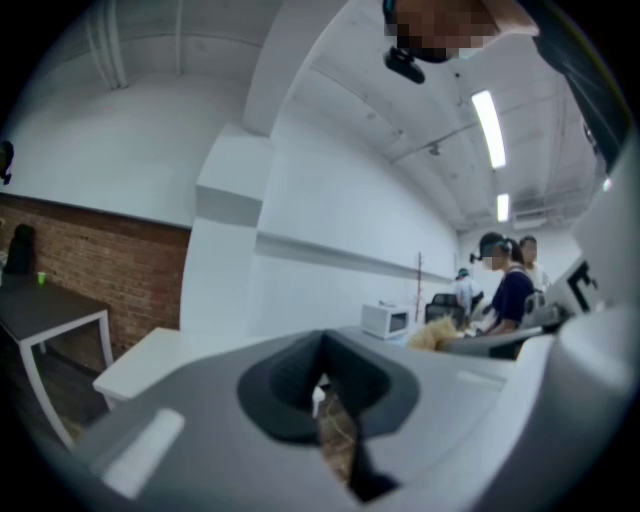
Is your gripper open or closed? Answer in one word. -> Open
Tell me the distance from the camera to pixel column 267, row 231. A rough figure will do. -> 1.00 m.
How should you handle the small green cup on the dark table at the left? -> Grip it gently around its sides and keep it upright, in case there is something in it.
Compute the depth of the point at pixel column 432, row 337 in camera coordinates. A rough figure will do. -> 0.12 m.
Is pixel column 273, row 310 in excess of 0.8 m from the lens? -> Yes.
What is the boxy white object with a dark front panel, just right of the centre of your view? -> It looks like a white microwave oven.
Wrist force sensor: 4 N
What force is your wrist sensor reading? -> 4 N
